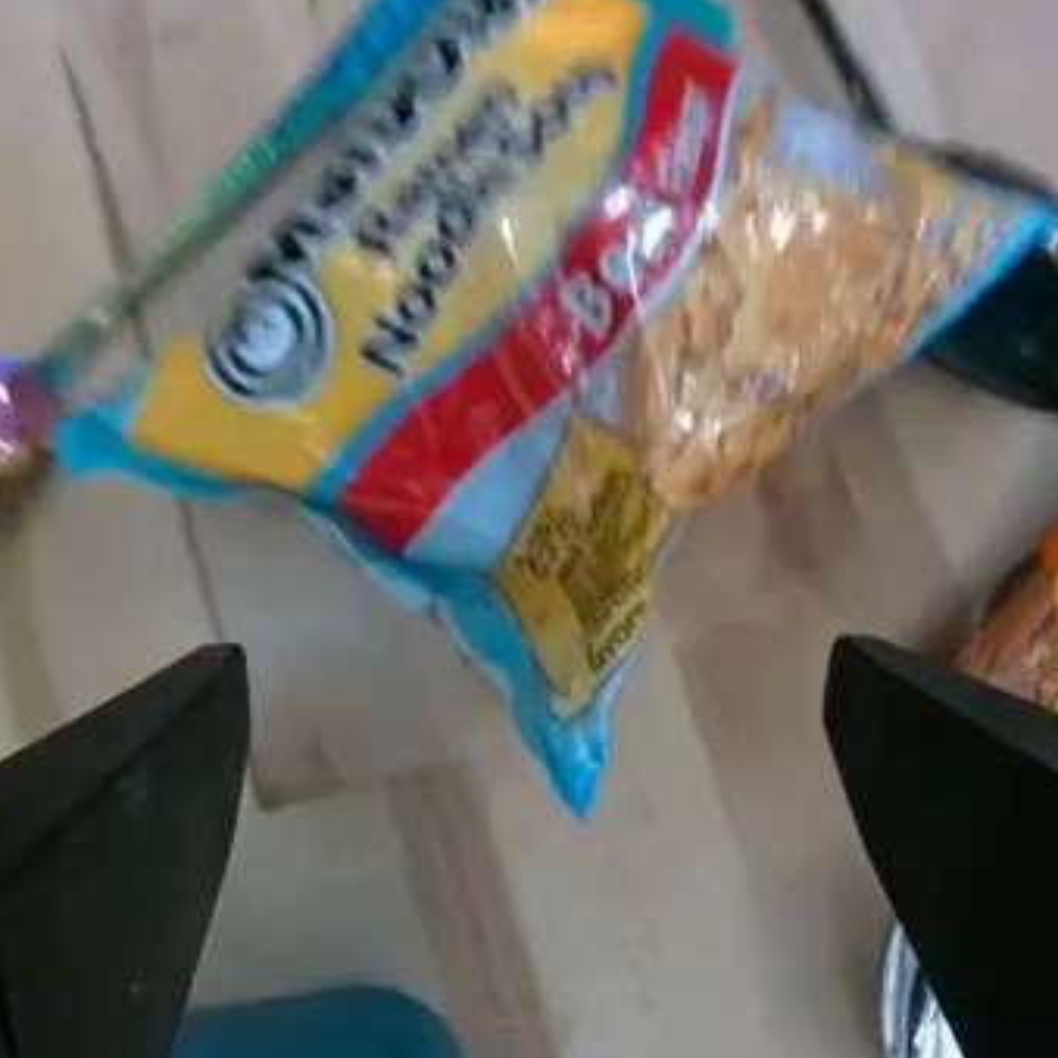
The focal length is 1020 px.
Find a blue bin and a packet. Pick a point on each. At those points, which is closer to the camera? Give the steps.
Blue bin: at (357, 1040), depth ≈ 18.5 cm
Packet: at (600, 260), depth ≈ 15.5 cm
Comparison: 15.5 < 18.5
Answer: packet
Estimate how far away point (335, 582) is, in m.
0.206
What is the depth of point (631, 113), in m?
0.165
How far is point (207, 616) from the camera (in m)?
0.206
